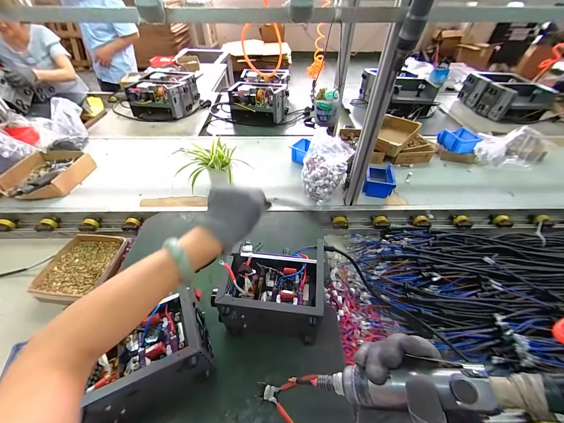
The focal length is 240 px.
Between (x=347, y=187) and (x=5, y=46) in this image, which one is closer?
(x=347, y=187)

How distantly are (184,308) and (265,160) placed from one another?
0.720 meters

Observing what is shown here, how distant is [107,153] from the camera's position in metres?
1.101

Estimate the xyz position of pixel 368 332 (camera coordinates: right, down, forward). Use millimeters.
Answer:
(224, 314, 616)

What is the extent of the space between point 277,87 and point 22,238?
122.7 cm

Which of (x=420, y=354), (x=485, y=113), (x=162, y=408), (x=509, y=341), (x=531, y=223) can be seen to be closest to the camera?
(x=420, y=354)

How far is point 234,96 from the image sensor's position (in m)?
1.249

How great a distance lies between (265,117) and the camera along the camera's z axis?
1.278m

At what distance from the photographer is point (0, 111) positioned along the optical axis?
1.047 meters

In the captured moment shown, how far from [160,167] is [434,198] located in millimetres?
1100

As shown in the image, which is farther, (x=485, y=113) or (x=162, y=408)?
(x=485, y=113)

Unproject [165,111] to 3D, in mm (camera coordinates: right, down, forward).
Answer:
(-708, -609, 1438)

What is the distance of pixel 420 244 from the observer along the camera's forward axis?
781 millimetres

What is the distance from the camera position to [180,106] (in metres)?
1.341

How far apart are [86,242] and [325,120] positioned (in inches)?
33.82

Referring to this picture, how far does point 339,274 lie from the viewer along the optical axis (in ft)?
2.520

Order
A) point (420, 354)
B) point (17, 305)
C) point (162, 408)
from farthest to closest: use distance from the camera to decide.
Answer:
point (17, 305) → point (162, 408) → point (420, 354)

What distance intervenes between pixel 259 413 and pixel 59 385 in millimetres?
367

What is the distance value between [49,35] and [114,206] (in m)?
1.525

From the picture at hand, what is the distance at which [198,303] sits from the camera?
1.906 feet

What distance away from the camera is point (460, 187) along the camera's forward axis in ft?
3.369

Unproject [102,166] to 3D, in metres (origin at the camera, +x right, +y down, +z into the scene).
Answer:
(-0.779, -0.196, 1.029)

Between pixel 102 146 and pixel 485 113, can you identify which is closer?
pixel 102 146
